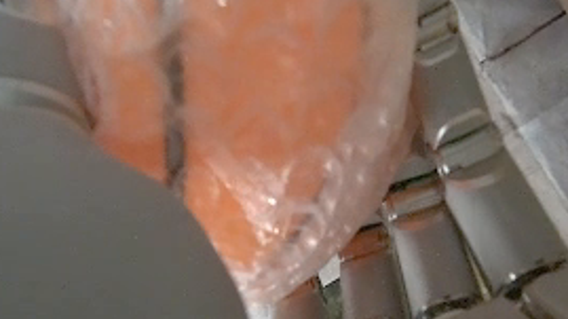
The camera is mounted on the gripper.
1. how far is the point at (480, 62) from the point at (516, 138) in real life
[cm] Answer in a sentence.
The distance of the point at (516, 138) from the point at (480, 62) is about 8.3 centimeters.
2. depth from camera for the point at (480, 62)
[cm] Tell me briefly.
The scene depth at the point at (480, 62) is 48.8 centimeters.
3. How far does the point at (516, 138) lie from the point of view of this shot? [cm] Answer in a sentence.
The distance between the lens and the point at (516, 138) is 45.7 centimeters.
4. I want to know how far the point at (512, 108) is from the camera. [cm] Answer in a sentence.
The point at (512, 108) appears at a camera distance of 46.5 centimeters.
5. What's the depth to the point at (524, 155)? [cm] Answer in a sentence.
As far as I can tell, the point at (524, 155) is 45.0 centimeters from the camera.
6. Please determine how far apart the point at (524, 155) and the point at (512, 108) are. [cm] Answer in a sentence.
The actual distance between the point at (524, 155) and the point at (512, 108) is close to 4.6 centimeters.
